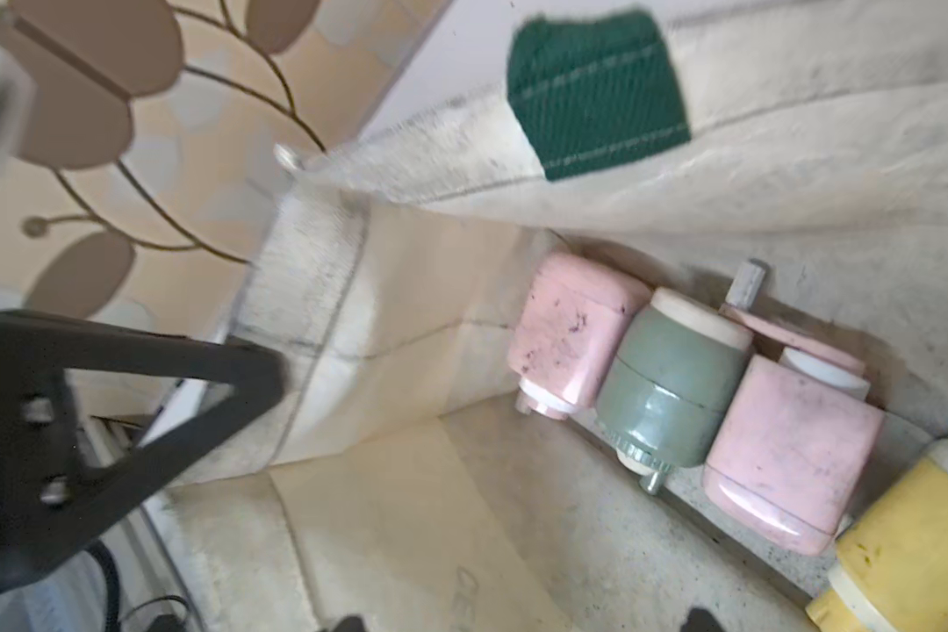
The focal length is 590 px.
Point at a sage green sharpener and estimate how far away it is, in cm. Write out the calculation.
Pixel: (676, 374)
Endpoints: (632, 469), (705, 306)
Size in pixels = √((705 − 632)² + (469 − 306)²) = 179 px
Physical size ≈ 7.7 cm
Depth = focal length × physical size ÷ size in pixels = 590 × 7.7 ÷ 179 = 25.4 cm
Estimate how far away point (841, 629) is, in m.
0.24
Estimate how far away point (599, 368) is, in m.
0.29
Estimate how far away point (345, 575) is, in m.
0.22
